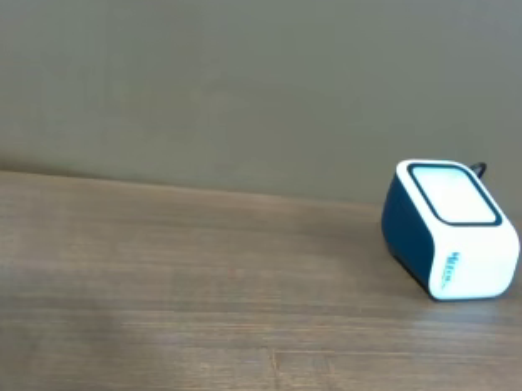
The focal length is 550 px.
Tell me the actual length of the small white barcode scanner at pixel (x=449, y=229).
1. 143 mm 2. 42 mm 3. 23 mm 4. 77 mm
1. 143 mm
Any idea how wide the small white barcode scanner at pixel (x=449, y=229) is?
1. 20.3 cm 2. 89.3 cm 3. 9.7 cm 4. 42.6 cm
3. 9.7 cm
